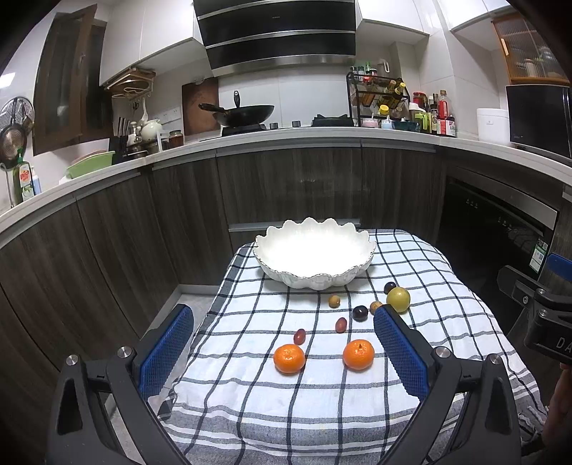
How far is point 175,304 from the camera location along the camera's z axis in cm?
112.3

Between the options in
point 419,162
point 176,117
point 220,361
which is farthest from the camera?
point 176,117

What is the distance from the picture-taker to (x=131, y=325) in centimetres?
73.1

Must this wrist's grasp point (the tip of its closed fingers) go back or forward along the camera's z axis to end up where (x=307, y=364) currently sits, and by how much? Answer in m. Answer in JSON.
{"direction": "forward", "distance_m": 0.160}

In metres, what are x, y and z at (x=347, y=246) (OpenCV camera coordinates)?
(0.170, 0.009, 0.567)

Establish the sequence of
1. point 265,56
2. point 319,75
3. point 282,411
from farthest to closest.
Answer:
point 319,75 > point 265,56 > point 282,411

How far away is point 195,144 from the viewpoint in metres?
0.79

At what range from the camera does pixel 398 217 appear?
2.909 feet

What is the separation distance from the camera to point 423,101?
860 millimetres

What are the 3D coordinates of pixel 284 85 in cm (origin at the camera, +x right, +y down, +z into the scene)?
(0.6, -99.1, 112.0)

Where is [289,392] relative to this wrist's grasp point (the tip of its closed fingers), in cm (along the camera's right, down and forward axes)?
(0.8, 16.7, 11.8)

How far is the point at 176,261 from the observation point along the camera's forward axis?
1098 mm

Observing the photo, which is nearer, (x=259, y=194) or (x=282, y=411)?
(x=282, y=411)

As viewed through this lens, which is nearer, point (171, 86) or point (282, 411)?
point (282, 411)

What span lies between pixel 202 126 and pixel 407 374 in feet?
5.13

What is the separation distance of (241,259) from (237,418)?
1.354ft

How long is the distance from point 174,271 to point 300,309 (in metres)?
0.97

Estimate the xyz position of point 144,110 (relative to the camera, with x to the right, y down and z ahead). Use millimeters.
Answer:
(-972, -933, 1098)

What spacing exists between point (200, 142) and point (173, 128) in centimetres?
77.0

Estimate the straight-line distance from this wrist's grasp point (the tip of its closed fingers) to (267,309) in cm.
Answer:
29.6

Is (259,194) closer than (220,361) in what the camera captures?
No

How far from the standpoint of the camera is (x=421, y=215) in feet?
2.84

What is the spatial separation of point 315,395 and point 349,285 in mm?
263

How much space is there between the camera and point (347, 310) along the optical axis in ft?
1.27

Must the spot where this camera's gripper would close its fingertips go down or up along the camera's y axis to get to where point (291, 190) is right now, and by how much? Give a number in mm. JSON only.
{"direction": "up", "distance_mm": 253}

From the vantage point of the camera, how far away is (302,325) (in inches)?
14.42

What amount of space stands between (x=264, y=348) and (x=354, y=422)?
0.18 m
